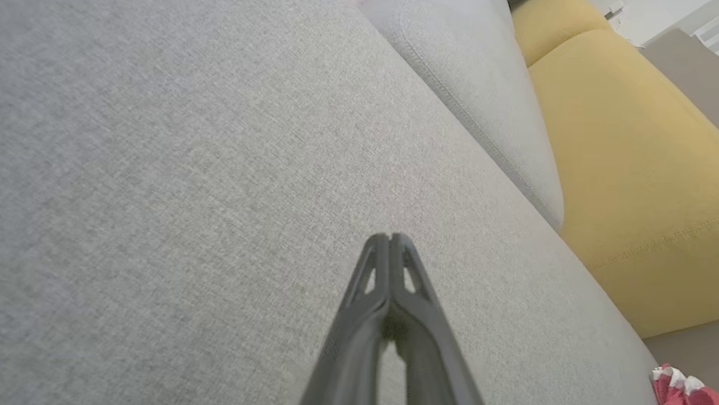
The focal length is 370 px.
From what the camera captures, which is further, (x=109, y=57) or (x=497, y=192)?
(x=497, y=192)

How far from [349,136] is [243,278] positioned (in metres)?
0.12

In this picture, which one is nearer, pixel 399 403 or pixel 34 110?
pixel 34 110

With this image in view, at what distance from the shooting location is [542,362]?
275mm

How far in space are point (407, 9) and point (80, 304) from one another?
0.66m

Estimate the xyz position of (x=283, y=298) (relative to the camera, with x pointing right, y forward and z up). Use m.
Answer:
(-0.033, 0.165, -0.042)

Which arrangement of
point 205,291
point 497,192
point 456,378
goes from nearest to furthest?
point 456,378 → point 205,291 → point 497,192

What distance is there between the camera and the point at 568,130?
3.350ft

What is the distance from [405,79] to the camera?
0.38 meters

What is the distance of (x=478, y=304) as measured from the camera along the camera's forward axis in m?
0.25

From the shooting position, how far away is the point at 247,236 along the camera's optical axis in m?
0.17

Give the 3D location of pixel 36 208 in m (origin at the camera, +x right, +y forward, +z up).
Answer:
(-0.105, 0.125, -0.002)

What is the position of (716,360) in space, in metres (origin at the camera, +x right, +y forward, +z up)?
(0.725, 0.667, -0.322)

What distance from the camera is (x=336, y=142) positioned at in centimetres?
23.4

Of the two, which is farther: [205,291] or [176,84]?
[176,84]

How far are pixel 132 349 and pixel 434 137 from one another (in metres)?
0.28

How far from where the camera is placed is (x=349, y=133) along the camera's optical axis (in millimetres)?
248

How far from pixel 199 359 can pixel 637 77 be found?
4.144ft

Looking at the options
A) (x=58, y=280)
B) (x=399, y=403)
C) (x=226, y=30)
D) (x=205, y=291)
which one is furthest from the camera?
(x=226, y=30)

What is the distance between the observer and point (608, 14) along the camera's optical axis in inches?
78.28

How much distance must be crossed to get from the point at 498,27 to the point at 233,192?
115.8 centimetres

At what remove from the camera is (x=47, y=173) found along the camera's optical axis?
13.1 cm

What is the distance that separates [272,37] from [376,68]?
4.48 inches
